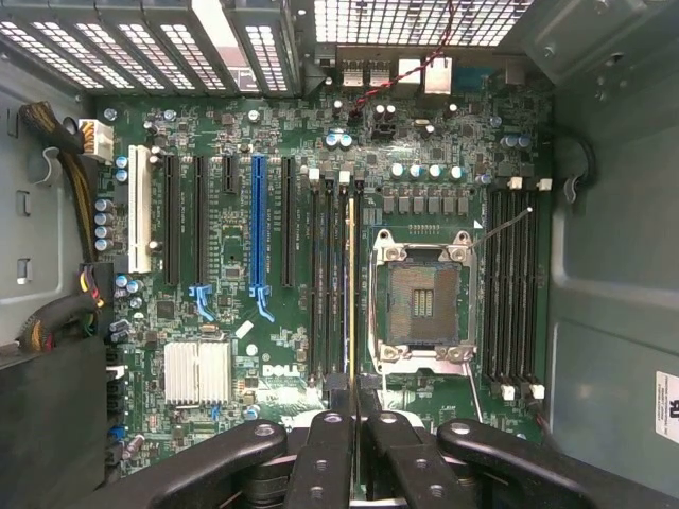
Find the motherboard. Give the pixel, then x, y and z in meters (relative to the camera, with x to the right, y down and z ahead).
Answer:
[234,319], at (-0.073, 0.043, 0.297)

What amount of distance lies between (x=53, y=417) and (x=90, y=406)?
0.03 metres

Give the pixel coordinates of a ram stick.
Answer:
(350, 308)

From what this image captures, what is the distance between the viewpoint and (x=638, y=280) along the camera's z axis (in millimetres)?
218

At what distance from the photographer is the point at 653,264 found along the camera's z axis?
20.9cm

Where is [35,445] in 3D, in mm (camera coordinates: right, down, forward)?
(-153, 94, 209)

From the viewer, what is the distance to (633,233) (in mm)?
223

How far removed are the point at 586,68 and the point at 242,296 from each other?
250 millimetres

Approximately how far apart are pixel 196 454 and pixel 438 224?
0.784ft

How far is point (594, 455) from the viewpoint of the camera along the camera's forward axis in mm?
250

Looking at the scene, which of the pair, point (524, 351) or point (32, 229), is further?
point (524, 351)

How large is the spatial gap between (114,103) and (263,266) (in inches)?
6.11

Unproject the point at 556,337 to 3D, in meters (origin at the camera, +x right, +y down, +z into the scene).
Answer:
(0.153, 0.055, 0.291)

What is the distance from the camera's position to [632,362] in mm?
218

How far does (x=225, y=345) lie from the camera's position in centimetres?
29.3

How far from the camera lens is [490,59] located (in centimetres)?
27.0

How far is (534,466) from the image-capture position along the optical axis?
0.09 meters

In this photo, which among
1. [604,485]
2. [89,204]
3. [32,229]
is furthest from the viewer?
[89,204]

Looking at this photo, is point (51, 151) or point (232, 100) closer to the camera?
point (51, 151)
